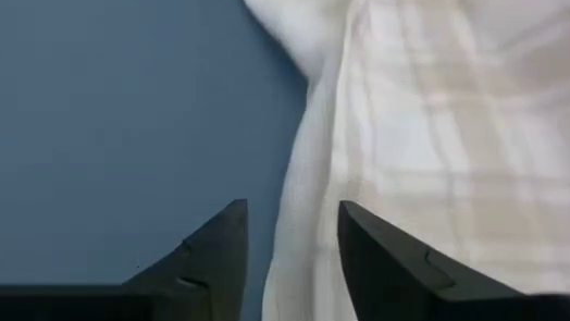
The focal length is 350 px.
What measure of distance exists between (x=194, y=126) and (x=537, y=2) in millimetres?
177

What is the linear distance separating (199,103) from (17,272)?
0.341 ft

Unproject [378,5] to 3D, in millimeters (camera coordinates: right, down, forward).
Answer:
(48, -80, 183)

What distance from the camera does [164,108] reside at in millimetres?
172

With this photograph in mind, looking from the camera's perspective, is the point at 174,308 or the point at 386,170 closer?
the point at 174,308

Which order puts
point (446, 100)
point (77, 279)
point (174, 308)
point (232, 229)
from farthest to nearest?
point (446, 100), point (77, 279), point (232, 229), point (174, 308)

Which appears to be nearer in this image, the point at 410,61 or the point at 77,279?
the point at 77,279

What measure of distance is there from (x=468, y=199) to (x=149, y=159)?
0.457 feet

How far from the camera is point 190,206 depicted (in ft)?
0.490

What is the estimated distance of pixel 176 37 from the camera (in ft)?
0.640

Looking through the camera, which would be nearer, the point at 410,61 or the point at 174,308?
the point at 174,308

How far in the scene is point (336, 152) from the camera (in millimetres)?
145

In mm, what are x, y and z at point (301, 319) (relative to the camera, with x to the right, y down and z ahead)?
(6, 55, 124)

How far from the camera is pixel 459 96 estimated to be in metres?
0.173

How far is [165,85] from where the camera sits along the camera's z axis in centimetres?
17.8

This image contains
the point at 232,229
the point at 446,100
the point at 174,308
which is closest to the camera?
the point at 174,308

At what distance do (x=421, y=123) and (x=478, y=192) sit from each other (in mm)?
38

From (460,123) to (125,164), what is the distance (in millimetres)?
154

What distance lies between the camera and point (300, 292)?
0.128m

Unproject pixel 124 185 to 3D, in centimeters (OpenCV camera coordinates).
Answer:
(-7.0, 1.1, 15.0)

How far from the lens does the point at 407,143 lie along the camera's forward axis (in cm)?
16.1

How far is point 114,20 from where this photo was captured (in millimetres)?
196

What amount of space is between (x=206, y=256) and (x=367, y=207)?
0.302 ft
